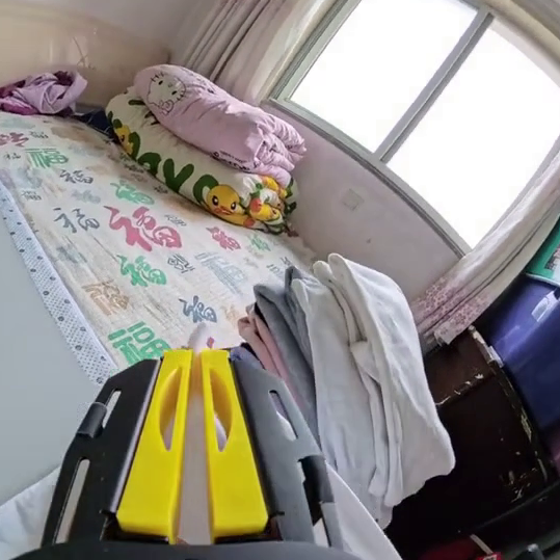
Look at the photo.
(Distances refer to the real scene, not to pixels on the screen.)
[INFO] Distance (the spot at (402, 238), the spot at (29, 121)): 207.1 centimeters.
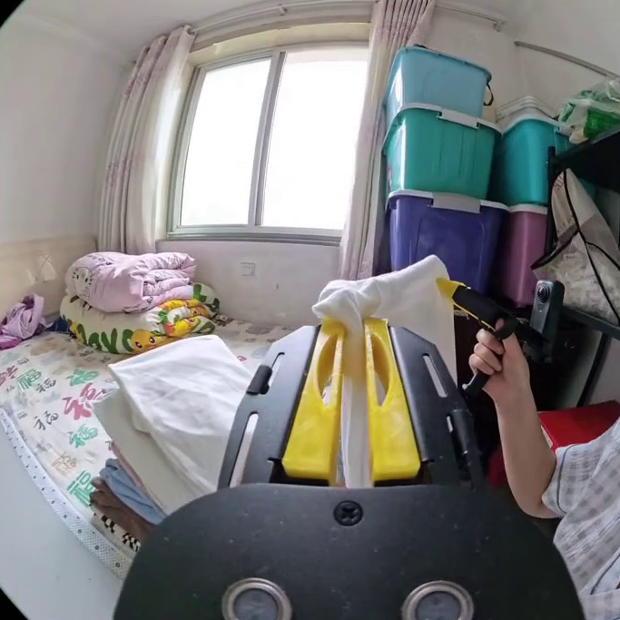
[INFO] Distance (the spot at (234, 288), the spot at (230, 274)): 10.3 centimeters.
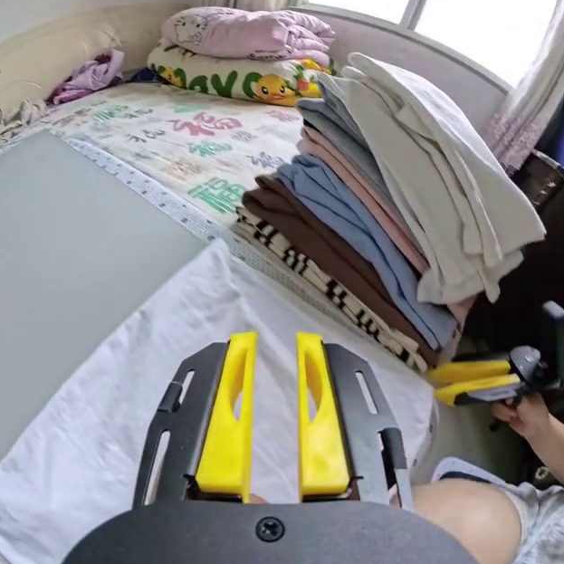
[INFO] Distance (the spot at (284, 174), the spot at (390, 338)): 31.6 centimeters.
